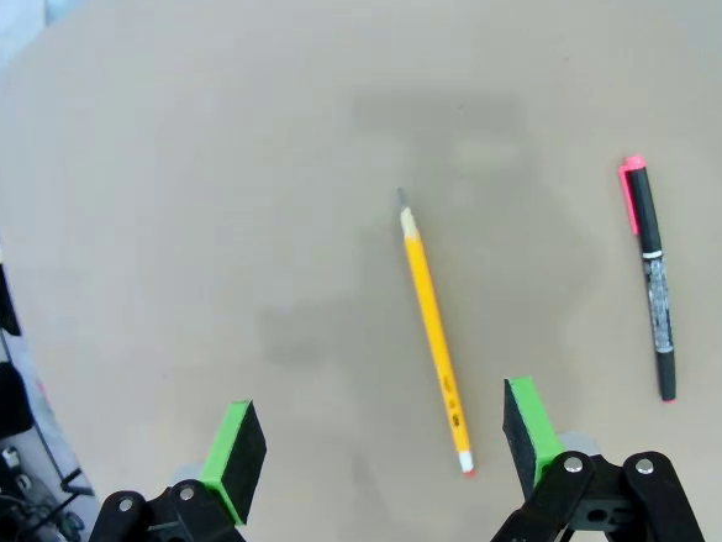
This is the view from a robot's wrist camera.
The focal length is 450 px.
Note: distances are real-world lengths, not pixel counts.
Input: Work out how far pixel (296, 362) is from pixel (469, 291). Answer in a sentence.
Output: Pixel (296, 362) and pixel (469, 291) sit about 10.1 centimetres from each other.
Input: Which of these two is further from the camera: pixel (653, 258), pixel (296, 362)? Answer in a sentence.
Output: Of the pair pixel (653, 258) and pixel (296, 362), the one farther out is pixel (296, 362).
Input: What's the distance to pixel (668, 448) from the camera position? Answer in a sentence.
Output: Seen from the camera, pixel (668, 448) lies at a depth of 21.0 centimetres.
